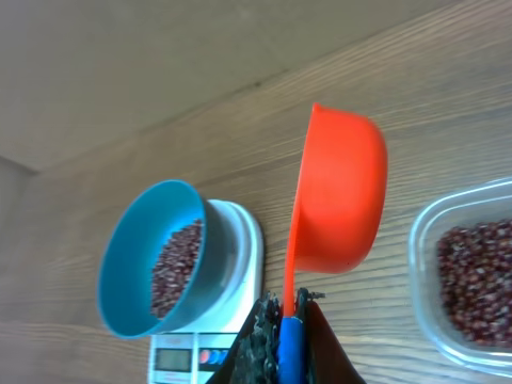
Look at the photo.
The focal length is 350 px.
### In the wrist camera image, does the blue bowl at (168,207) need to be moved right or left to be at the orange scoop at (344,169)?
right

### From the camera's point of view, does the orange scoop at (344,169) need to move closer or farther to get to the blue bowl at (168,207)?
farther

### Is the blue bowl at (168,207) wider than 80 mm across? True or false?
true

